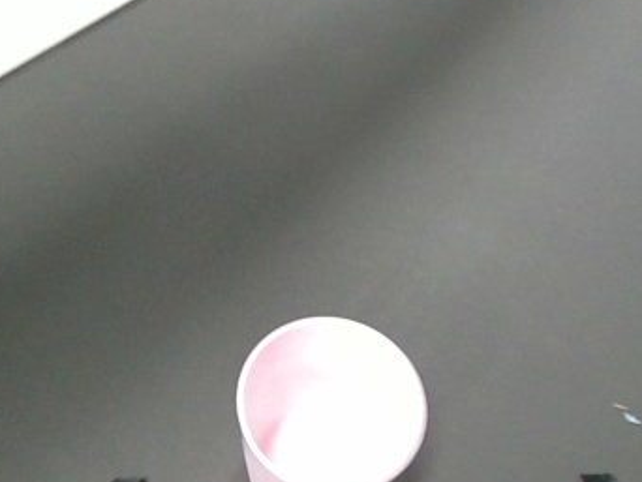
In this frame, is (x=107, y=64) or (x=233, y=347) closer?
(x=233, y=347)

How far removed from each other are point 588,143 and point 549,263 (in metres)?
0.127

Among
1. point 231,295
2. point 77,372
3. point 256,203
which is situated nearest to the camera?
point 77,372

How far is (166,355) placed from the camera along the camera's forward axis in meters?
0.382

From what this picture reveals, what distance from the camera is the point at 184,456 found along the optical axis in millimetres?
352

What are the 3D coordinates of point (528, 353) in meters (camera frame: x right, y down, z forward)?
(0.121, 0.066, 0.412)

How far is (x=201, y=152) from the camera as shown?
46.5cm

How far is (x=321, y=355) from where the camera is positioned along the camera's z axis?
32.2cm

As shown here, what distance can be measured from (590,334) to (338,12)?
31.3cm

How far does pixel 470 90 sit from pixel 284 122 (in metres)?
0.148

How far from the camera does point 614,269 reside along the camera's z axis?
1.508ft

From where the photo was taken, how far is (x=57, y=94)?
18.75 inches

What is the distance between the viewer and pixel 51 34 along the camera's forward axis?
0.514 m

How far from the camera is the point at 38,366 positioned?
370 millimetres

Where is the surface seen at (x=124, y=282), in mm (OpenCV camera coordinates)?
(-103, 22, 405)

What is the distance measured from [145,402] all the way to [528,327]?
21.7 centimetres

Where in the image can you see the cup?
(331, 419)

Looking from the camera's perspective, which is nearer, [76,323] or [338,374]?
[338,374]
